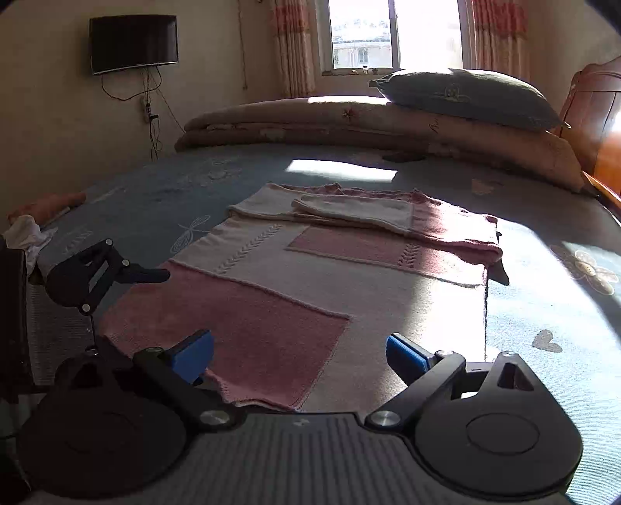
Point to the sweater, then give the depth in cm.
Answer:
(310, 272), 38.1 cm

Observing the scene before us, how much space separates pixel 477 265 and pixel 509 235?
168 mm

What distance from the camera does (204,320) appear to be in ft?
1.053

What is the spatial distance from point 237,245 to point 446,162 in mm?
793

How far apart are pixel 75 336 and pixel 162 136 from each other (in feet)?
7.017

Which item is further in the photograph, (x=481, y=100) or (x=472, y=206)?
(x=481, y=100)

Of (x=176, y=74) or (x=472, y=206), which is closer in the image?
(x=472, y=206)

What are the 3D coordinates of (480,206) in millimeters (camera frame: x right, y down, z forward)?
(394, -133, 536)

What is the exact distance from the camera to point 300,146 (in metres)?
1.121

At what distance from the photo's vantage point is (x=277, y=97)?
2614mm

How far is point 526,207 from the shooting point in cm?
53.1

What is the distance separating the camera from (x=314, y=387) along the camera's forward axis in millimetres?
239

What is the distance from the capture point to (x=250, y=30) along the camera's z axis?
213.3cm

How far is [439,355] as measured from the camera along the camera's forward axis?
9.4 cm

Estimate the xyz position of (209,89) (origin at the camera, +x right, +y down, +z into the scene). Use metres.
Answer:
(-0.787, -1.527, 2.074)

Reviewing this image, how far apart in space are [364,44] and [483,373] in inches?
119.73

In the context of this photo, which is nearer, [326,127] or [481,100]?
[481,100]

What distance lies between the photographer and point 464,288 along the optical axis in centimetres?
31.8
